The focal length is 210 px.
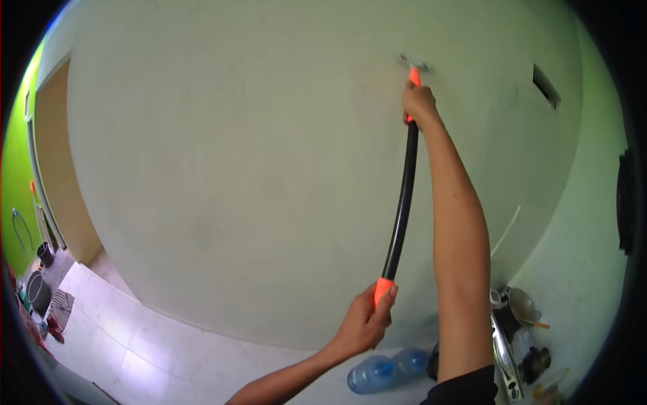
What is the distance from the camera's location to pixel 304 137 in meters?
0.539

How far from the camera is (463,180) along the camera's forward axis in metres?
0.234

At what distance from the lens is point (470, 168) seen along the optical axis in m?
0.500

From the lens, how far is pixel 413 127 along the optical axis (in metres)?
0.342

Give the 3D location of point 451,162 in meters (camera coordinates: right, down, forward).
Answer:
(0.194, -0.058, 0.249)

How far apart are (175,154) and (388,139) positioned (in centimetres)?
64.3

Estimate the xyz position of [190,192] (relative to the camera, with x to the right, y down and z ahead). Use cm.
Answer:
(-42.2, -3.3, 60.2)

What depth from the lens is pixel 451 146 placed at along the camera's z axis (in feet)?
0.847

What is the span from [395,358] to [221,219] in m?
1.382

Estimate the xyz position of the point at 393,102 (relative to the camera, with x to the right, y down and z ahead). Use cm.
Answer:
(20.8, -27.1, 48.8)

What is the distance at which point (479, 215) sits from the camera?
0.686 feet

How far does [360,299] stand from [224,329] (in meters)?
1.226

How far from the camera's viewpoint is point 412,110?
31.2cm

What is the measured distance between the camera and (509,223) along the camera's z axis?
65.5 centimetres

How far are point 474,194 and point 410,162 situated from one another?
13.3cm

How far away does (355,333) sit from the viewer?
243mm
